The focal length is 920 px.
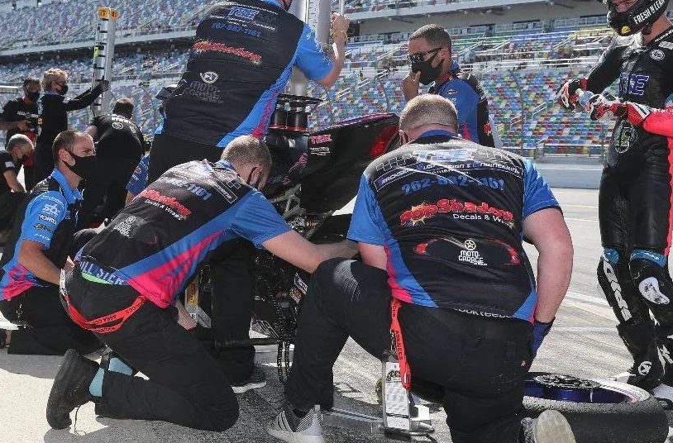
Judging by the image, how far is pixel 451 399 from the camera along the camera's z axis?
3.00 m

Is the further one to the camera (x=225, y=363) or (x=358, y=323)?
(x=225, y=363)

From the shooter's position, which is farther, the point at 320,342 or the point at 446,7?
the point at 446,7

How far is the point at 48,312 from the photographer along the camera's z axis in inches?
185

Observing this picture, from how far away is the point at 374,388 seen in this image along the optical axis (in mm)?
4162

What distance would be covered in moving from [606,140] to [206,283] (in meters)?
20.0

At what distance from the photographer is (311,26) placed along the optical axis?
507cm

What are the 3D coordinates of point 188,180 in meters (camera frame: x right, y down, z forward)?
(-0.55, -0.15, 3.41)

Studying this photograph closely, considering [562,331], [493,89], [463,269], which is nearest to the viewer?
[463,269]

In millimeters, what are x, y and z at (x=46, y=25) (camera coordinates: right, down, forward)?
(-20551, -13919, 64536)

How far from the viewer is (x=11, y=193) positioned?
30.3 feet

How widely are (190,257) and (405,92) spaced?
190 cm

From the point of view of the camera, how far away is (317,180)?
3.85m

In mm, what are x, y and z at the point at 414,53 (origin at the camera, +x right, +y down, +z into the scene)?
(391, -842, 4598)

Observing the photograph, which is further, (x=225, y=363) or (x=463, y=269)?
(x=225, y=363)

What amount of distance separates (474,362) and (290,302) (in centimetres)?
117

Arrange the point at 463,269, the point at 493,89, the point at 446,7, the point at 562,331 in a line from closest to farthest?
the point at 463,269, the point at 562,331, the point at 493,89, the point at 446,7

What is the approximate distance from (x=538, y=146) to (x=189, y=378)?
22658mm

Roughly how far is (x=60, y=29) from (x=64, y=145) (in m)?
61.2

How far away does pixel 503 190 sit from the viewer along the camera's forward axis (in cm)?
301

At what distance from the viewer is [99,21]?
37.4 ft

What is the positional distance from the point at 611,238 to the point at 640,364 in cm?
57

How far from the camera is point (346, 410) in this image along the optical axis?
3.46 meters
